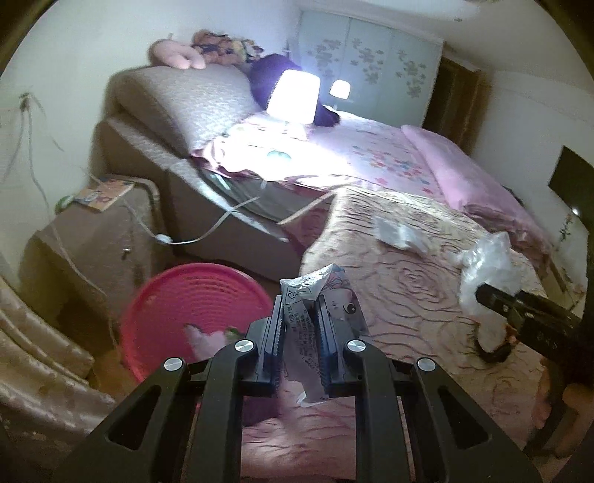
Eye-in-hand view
Quick one: the point at column 486, row 178 nearer the lens than the point at column 159, row 177? nope
Has the point at column 353, row 117 got more than 80 cm of space between it and the camera? yep
Tell which is farther away: the point at column 476, row 304 or the point at column 323, row 116. point at column 323, row 116
Tell me how far it is between the point at column 391, row 118 and the point at column 353, row 117. Give it in centimeters. 154.8
Judging by depth only, is the point at column 391, row 118 nearer to the viewer than the point at column 117, row 254? nope
Measure the point at column 117, row 254 to the point at column 476, row 304, straight line. Give it in centimeters. 88.9
Taking depth into account, what's the distance between the point at column 159, row 177 and the point at column 486, row 178 (centimeters)? 175.7
